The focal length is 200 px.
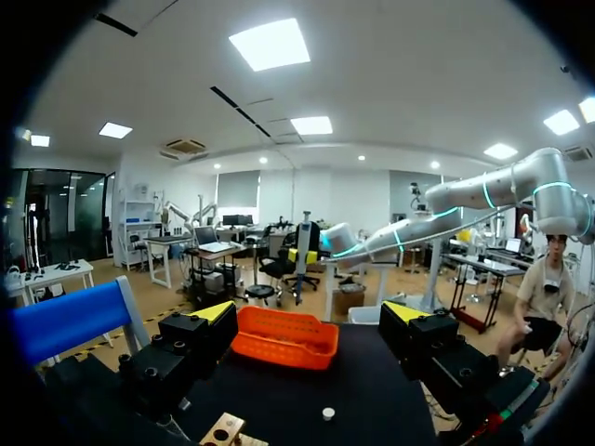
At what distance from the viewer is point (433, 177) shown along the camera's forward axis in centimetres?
469.2

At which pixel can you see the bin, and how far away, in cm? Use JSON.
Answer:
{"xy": [284, 337], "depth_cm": 54.6}

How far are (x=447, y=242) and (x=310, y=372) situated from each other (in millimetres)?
4645

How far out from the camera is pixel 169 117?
2045 mm

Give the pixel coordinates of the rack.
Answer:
(224, 432)

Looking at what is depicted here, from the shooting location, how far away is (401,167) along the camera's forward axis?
4.53 m

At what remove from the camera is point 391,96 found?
1.79 m

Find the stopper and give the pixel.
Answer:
[327,413]

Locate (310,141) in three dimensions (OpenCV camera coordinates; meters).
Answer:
(0.062, -1.789, 3.605)

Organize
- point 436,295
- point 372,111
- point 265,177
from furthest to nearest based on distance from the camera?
point 265,177, point 372,111, point 436,295

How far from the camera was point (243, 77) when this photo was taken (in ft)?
5.07

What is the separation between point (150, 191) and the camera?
3642 mm

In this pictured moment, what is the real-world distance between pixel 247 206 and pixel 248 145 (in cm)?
224.8

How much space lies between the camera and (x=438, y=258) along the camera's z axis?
1955 mm

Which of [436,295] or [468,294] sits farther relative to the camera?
[468,294]

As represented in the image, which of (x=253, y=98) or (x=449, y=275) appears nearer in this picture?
(x=253, y=98)

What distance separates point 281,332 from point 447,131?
11.405 ft

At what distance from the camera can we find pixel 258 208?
18.396ft

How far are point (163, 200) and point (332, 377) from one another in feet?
17.25

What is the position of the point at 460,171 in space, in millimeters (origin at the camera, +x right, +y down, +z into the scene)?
(3966, -1574, 3769)
